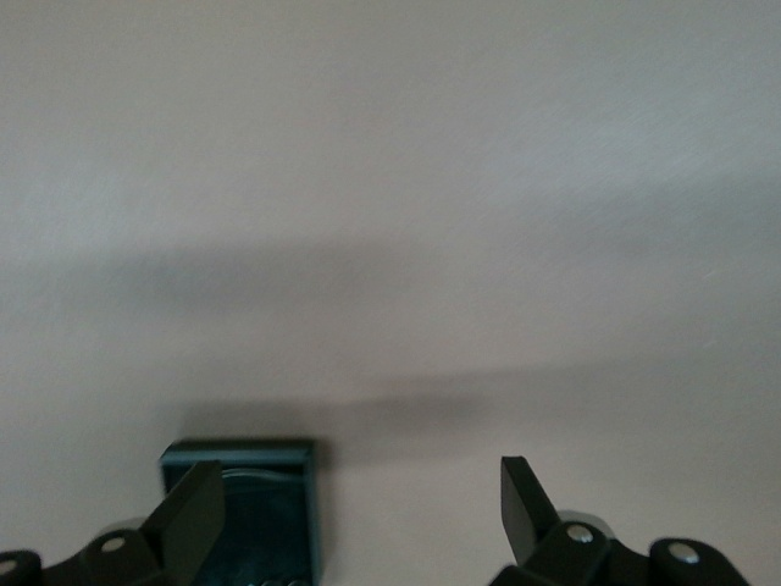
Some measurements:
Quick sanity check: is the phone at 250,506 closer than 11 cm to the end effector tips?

yes

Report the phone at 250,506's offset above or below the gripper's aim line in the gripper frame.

4.3 cm down

